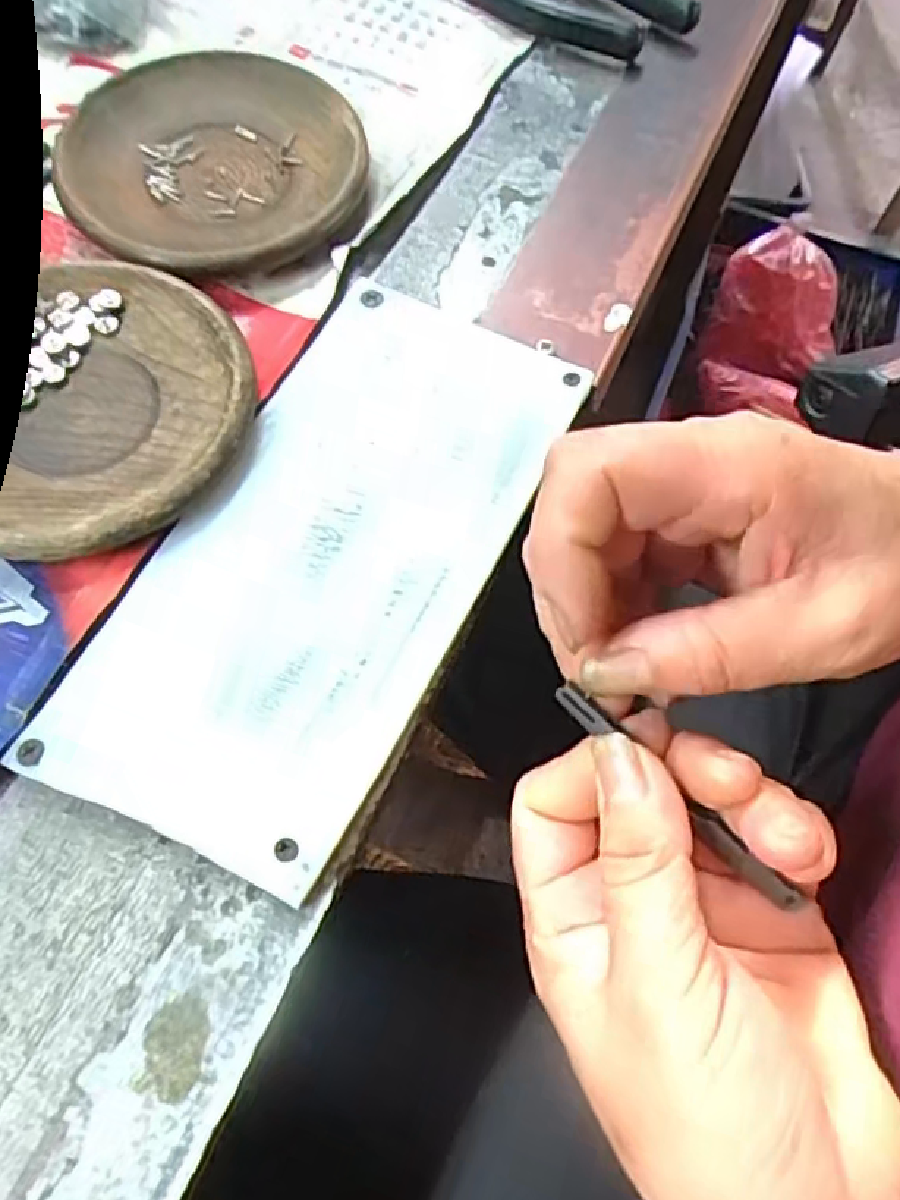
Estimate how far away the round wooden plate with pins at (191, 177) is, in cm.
31.8
